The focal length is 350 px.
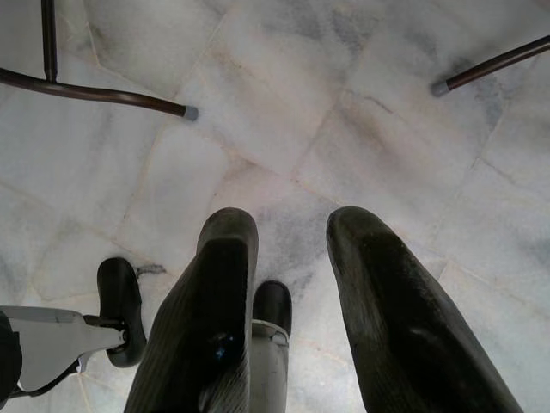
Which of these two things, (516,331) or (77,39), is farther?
(77,39)

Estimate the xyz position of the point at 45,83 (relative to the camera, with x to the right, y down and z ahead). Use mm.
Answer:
(-344, -178, 514)

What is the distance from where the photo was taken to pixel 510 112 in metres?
0.643

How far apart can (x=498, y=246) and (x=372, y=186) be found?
0.823 ft

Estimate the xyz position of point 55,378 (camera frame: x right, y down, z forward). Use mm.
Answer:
(-244, 194, 381)

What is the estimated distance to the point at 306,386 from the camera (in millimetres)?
617

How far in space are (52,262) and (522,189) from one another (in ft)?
2.904

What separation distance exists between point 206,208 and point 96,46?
39.8 centimetres

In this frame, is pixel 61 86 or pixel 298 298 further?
pixel 298 298

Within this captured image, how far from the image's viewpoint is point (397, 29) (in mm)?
665

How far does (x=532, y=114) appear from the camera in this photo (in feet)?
2.104

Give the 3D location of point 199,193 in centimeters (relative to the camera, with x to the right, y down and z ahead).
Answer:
(-14.5, -1.7, 65.5)

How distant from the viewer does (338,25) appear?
2.203ft

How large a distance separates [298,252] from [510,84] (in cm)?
50.3

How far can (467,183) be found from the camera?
0.637m

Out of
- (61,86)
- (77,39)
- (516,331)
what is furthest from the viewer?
(77,39)

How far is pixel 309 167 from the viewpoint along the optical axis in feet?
2.130

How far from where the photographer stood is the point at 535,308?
61.7 centimetres

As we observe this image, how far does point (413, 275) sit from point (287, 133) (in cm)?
60.8

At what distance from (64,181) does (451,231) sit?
0.736 m

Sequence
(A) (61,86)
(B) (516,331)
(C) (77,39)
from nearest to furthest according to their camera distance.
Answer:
(A) (61,86) < (B) (516,331) < (C) (77,39)

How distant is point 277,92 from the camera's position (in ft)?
2.181

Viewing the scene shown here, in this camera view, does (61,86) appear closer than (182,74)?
Yes
